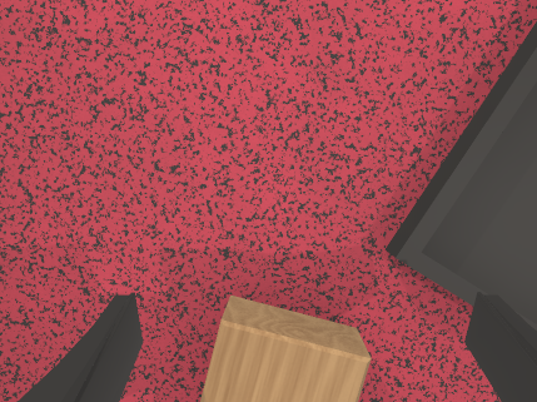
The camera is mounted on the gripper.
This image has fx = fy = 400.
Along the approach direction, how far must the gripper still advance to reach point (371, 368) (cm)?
2.2 centimetres.
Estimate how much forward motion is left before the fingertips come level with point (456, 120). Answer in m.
0.049 metres.
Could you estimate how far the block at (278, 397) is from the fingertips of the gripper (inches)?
1.2 inches.
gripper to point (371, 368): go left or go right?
Right.
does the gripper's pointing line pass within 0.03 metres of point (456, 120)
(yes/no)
No.
